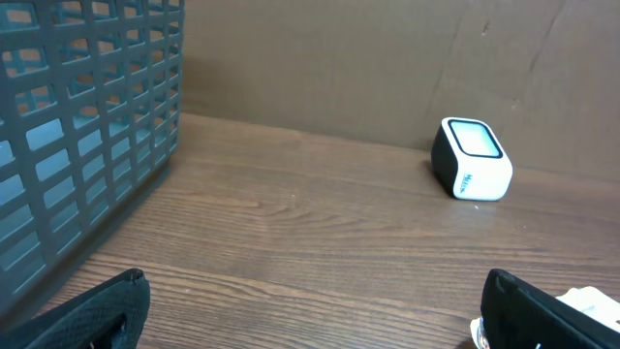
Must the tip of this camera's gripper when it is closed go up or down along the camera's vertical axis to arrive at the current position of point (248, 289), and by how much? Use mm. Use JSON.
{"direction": "down", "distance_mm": 70}

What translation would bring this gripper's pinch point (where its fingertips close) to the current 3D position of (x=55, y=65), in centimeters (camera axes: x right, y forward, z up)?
(-15.7, 9.7, 10.2)

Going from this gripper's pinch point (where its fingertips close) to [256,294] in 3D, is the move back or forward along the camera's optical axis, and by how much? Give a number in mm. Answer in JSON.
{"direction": "forward", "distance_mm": 187}

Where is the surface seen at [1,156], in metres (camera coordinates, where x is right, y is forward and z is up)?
(-0.175, 0.176, 0.011)

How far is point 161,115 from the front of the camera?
0.36 metres

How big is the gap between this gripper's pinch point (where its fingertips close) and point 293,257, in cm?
23.8

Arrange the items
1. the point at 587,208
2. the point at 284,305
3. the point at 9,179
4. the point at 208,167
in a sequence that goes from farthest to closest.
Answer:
the point at 587,208, the point at 208,167, the point at 284,305, the point at 9,179

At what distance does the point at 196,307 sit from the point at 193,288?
0.070 ft

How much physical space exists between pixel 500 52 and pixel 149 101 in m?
0.54

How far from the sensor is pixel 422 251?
0.36m

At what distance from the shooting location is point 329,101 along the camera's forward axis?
0.60 meters

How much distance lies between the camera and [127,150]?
290 mm

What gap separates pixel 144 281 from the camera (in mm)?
91

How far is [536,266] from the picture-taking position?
1.190 ft

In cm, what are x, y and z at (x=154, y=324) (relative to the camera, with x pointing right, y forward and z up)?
(-12.4, 24.6, -11.7)

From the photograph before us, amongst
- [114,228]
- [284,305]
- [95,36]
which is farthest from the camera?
[114,228]

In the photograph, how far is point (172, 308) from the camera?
0.850 ft

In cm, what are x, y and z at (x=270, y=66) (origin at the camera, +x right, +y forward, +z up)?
(-7.5, 58.4, 20.3)

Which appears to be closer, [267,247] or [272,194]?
[267,247]

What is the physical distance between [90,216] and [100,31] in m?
0.15

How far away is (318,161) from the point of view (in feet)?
1.70

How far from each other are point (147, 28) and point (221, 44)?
0.995ft

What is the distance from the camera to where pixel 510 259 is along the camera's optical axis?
36.7 cm

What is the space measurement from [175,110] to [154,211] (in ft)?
0.43

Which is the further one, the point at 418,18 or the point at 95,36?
the point at 418,18

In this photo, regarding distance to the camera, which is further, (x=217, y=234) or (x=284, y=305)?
(x=217, y=234)

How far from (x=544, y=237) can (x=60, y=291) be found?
541 millimetres
